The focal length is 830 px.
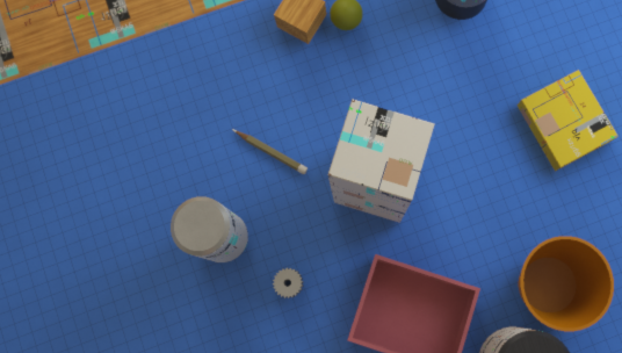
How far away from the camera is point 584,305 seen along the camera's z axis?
2.666 feet

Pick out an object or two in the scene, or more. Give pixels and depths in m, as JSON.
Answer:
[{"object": "gear", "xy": [283, 279], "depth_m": 0.849}, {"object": "tray", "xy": [414, 315], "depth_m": 0.855}, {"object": "box", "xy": [378, 160], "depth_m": 0.687}, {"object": "cup", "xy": [566, 283], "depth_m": 0.850}]

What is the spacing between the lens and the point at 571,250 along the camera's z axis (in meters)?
0.81

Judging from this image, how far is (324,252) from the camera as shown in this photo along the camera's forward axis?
873 millimetres

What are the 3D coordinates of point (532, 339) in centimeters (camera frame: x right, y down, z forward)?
(20.0, 14.8, 74.1)

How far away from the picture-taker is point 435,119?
0.89 meters

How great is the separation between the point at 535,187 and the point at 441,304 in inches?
6.33

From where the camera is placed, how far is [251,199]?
34.88 inches

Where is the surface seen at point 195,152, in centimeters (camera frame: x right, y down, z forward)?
(-12.3, -2.6, 89.7)

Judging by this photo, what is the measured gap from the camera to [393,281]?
0.86 metres

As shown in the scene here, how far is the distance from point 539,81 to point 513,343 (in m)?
0.30

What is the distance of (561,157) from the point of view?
848 millimetres

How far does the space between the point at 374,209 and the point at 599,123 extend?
10.15 inches

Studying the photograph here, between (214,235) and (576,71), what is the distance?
42.0cm

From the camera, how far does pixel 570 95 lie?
85.8 cm
